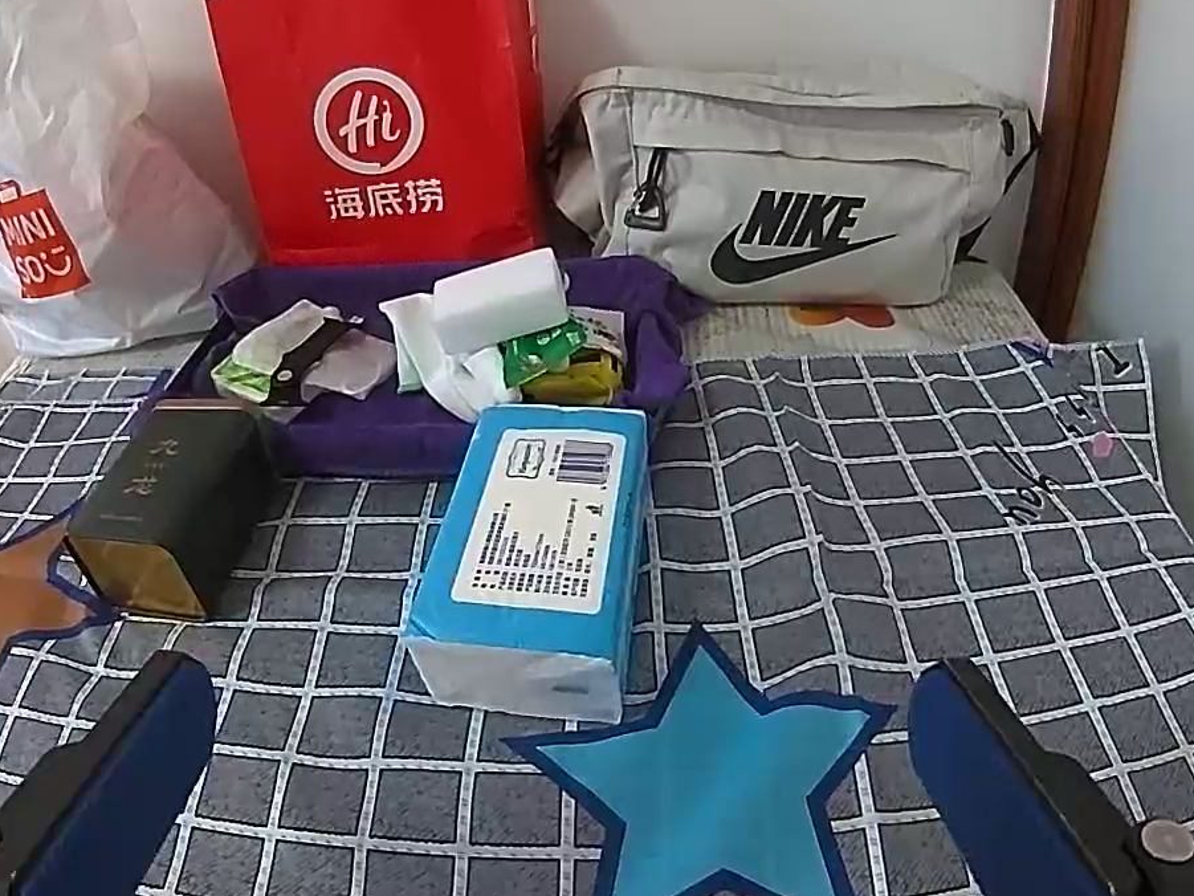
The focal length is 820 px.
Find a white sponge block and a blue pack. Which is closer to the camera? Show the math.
White sponge block: pixel (505, 298), depth ≈ 49.3 cm
Blue pack: pixel (520, 615), depth ≈ 33.4 cm
Compare the depths: 33.4 < 49.3
Closer: blue pack
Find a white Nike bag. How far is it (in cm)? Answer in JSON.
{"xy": [756, 184], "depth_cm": 56.8}
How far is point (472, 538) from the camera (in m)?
0.37
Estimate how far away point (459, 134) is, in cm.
57.5
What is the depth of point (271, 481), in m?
0.48
